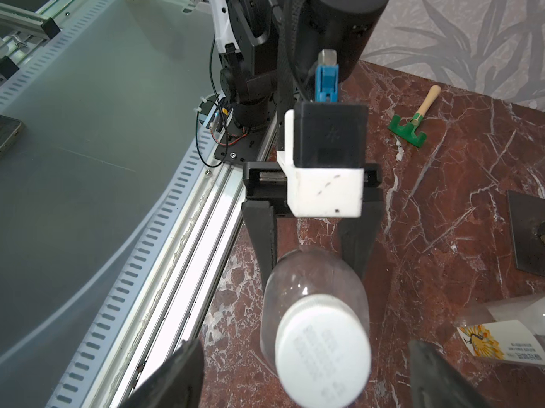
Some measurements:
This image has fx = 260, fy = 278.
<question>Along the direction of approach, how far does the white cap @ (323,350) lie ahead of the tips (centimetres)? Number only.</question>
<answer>0.7</answer>
